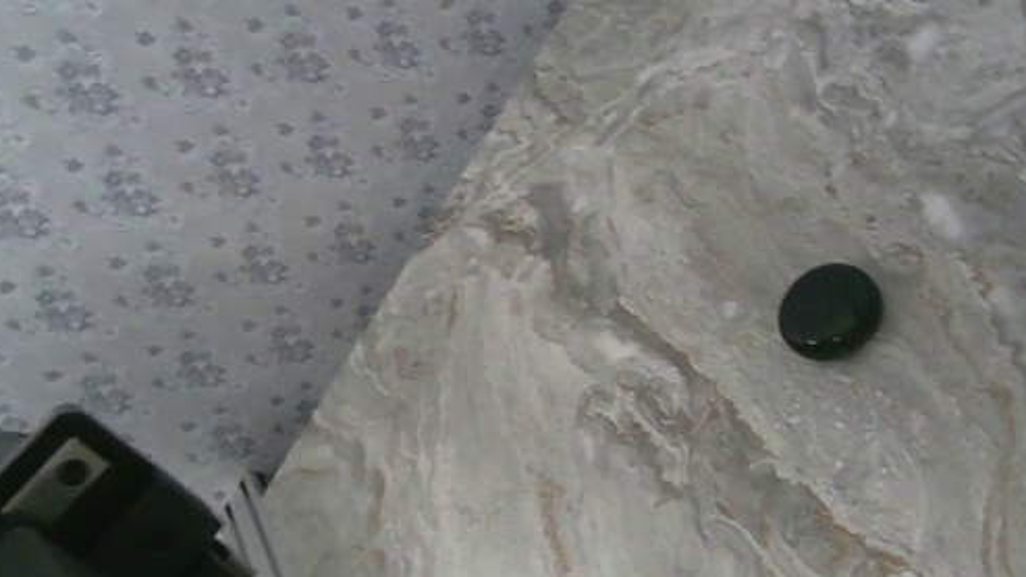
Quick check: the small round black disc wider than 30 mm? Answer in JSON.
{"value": true}
